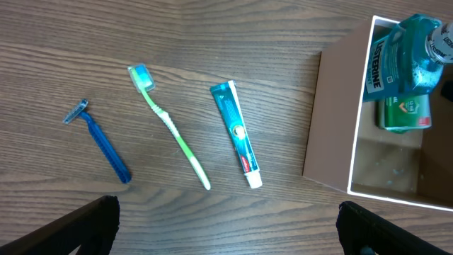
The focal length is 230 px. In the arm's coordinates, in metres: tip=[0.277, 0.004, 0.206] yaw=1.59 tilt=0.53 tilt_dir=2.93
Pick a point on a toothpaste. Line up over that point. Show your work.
Toothpaste: pixel (224, 91)
Going straight down, the gripper lands at: (205, 162)
Error right in the picture ≈ 0.023 m
Error up in the picture ≈ 0.096 m
Picture right, in the arm's axes = (cos(yaw), sin(yaw)) = (cos(1.59), sin(1.59)) = (-0.019, 1.000)
Picture up, in the arm's axes = (-sin(yaw), cos(yaw)) = (-1.000, -0.019)
Move = error right × picture right + error up × picture up = 0.023 × (-0.019, 1.000) + 0.096 × (-1.000, -0.019) = (-0.096, 0.021) m
New position = tip + move = (0.277, 0.004) + (-0.096, 0.021) = (0.181, 0.025) m
Distance to move = √((-0.096)² + 0.021²) = 0.098 m
Lined up already (within 0.02 m)? 0.098 ≥ 0.02, so no
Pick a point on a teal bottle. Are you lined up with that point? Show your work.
Teal bottle: pixel (411, 53)
Going straight down, the gripper lands at: (205, 162)
Error right in the picture ≈ 0.178 m
Error up in the picture ≈ 0.108 m
Picture right, in the arm's axes = (cos(yaw), sin(yaw)) = (cos(1.59), sin(1.59)) = (-0.019, 1.000)
Picture up, in the arm's axes = (-sin(yaw), cos(yaw)) = (-1.000, -0.019)
Move = error right × picture right + error up × picture up = 0.178 × (-0.019, 1.000) + 0.108 × (-1.000, -0.019) = (-0.111, 0.176) m
New position = tip + move = (0.277, 0.004) + (-0.111, 0.176) = (0.166, 0.180) m
Distance to move = √((-0.111)² + 0.176²) = 0.208 m
Lined up (within 0.02 m)? 0.208 ≥ 0.02, so no
